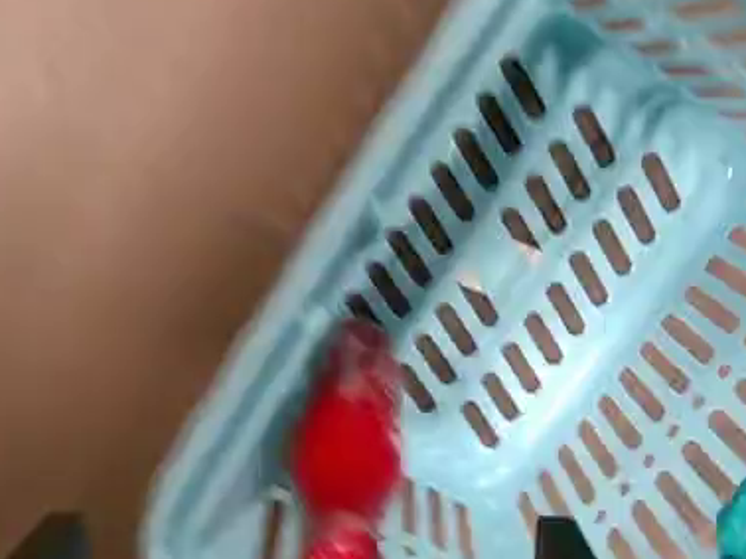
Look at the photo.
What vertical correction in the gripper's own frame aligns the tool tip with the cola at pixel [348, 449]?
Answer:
down 4 cm
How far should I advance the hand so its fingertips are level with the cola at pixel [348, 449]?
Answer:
17 cm
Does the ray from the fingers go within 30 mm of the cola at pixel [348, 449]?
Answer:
no
